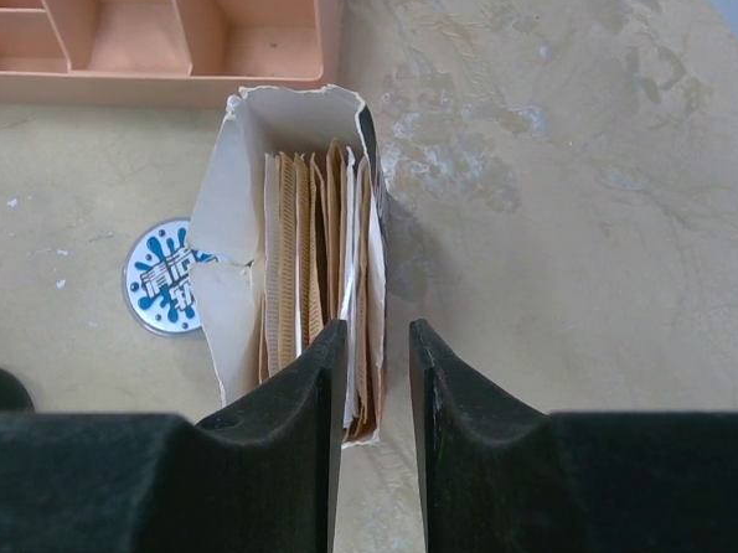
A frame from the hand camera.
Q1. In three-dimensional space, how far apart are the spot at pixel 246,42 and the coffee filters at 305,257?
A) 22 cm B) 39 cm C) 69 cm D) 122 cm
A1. A

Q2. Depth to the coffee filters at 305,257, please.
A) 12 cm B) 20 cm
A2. B

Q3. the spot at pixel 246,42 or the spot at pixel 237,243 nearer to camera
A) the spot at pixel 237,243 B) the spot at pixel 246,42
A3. A

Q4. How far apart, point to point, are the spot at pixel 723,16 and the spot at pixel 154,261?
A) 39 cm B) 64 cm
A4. A

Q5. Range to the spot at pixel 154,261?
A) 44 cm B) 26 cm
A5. B

